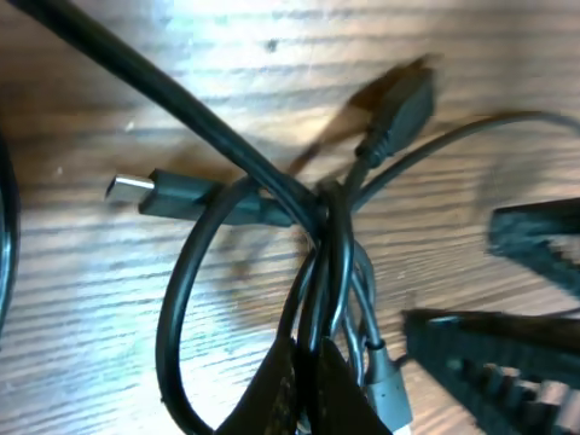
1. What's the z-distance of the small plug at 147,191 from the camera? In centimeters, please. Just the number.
10.0
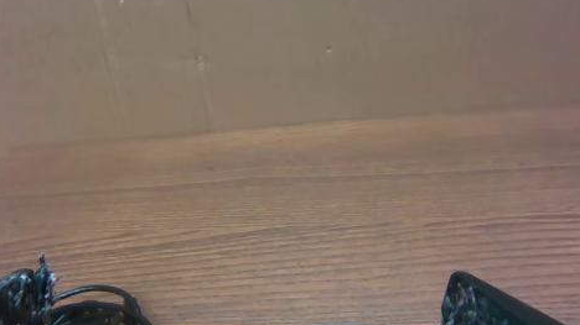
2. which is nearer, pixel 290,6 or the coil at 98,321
coil at 98,321
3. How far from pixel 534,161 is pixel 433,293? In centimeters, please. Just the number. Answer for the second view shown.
24.4
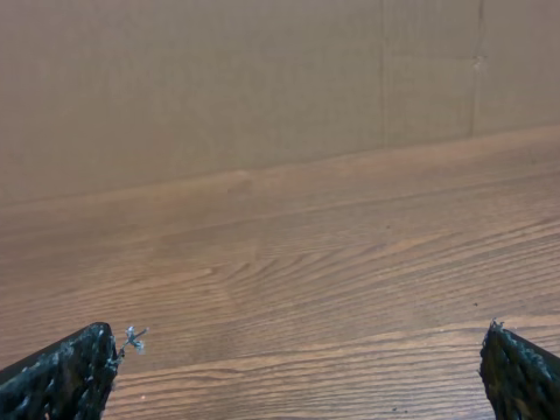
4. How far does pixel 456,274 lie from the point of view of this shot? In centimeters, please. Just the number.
33.6
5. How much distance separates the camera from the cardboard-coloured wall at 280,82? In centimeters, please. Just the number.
56.7
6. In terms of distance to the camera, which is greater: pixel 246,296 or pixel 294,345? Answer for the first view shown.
pixel 246,296
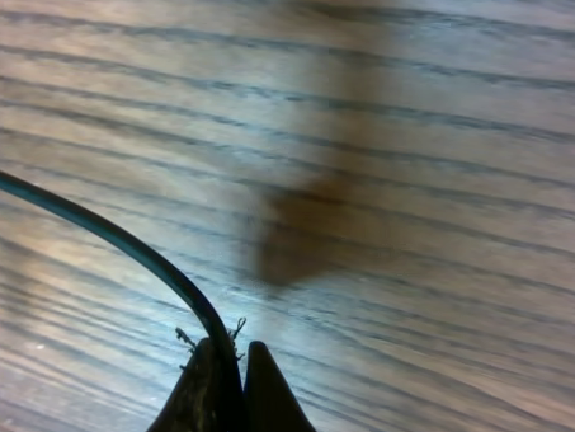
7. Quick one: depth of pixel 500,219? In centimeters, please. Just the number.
10.0
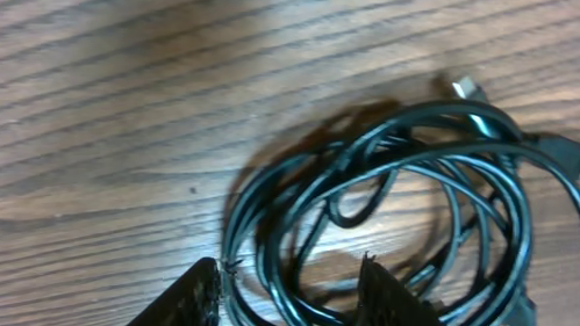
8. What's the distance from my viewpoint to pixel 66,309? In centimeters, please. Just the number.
16.2
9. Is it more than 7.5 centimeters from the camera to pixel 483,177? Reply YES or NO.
YES
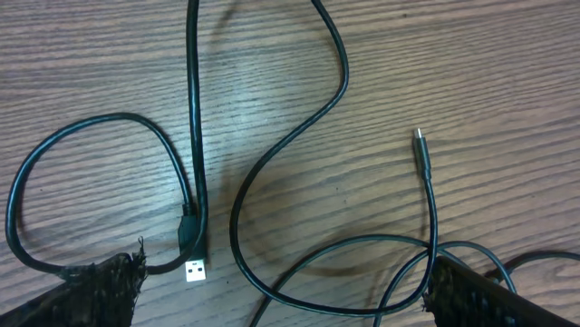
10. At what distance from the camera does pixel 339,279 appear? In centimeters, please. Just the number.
20.5
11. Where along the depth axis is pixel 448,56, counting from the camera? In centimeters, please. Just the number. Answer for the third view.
55.2
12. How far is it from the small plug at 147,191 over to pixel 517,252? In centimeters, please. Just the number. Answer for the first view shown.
14.4
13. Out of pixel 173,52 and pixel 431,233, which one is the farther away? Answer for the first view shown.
pixel 431,233
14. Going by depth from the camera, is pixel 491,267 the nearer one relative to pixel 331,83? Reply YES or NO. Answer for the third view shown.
YES
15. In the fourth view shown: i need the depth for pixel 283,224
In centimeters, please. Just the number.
10.5
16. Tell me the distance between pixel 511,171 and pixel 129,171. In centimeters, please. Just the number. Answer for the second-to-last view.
14.7
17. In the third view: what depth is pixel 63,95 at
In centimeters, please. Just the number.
57.3
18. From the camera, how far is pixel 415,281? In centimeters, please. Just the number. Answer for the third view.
33.7
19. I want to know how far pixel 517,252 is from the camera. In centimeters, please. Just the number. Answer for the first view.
15.7
